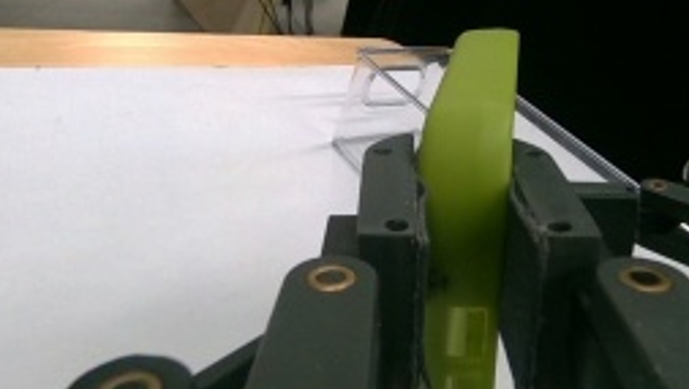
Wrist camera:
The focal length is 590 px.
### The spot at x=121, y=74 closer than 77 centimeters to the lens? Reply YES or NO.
YES.

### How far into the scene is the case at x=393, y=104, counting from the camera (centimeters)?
Approximately 37.5 centimeters.

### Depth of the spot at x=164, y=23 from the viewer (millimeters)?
Approximately 1908 millimeters.

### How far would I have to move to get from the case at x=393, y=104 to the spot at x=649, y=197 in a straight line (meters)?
Approximately 0.222 meters.

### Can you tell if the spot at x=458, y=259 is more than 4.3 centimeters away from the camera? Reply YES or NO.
YES.

